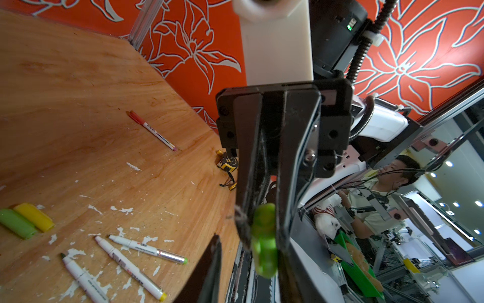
[INFO] left-right and up-down from the gripper axis to the white marker pen near (152,250): left by 6 inches, down by 7 inches
[INFO] fingertips to the yellow cap near (44,222) along approach axis: 4 inches
[INFO] lateral gap from the fingertips to the yellow cap near (44,222): left by 10 inches
[INFO] the white marker pen near (152,250) depth along approach from the gripper tips: 5 inches
